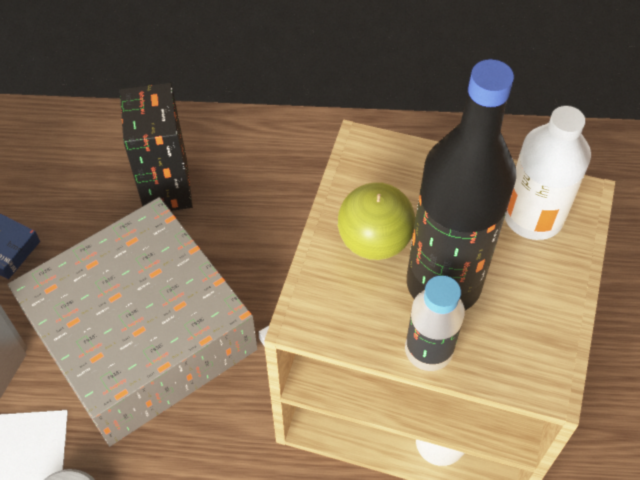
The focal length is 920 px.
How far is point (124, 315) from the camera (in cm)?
110.5
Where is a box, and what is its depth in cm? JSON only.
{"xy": [155, 145], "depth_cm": 117.3}
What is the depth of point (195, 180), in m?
1.330
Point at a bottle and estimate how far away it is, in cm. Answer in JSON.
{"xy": [465, 191], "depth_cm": 72.7}
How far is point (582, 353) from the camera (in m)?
0.871
